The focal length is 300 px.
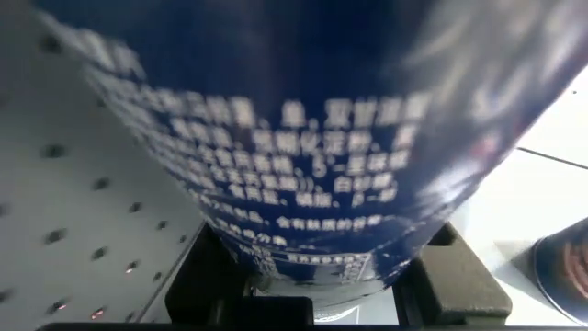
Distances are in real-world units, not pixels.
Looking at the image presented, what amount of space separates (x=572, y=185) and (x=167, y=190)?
27.8 cm

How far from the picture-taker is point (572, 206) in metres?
0.209

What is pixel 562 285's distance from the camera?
0.597 feet

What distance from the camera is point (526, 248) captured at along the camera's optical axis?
0.199 metres

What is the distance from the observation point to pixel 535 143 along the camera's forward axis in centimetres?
23.9

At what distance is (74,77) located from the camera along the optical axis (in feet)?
0.327

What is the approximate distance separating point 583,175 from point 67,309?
333mm

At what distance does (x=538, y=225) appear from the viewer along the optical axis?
0.675ft

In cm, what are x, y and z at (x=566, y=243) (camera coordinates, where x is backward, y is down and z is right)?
(-18.9, 4.8, 17.5)

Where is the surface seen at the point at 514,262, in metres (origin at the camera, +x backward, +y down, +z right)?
(-0.196, 0.062, 0.147)

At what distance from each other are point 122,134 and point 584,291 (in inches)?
10.38

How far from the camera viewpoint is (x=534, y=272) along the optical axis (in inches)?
7.58

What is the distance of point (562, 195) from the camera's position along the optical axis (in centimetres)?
21.4

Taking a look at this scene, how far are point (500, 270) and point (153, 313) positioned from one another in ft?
0.743

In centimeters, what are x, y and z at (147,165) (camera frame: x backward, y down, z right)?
(-14.2, -0.1, -6.9)

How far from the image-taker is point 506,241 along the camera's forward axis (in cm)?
20.4
